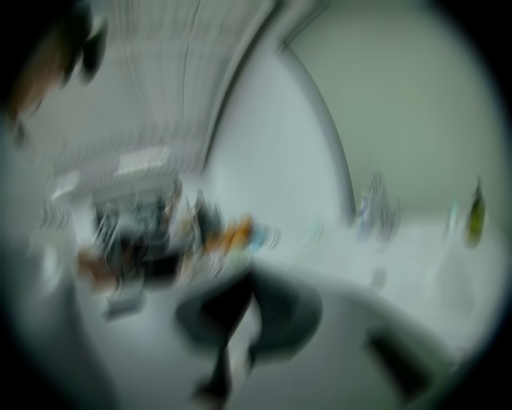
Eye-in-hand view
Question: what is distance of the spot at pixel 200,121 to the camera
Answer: 199 cm

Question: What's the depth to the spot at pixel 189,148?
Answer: 280 cm

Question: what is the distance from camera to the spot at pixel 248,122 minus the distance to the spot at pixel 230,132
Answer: -45 cm

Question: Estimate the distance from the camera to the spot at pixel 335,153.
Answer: 70 cm

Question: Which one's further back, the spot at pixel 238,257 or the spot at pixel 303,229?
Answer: The spot at pixel 238,257

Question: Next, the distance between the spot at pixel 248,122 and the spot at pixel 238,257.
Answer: 142 cm

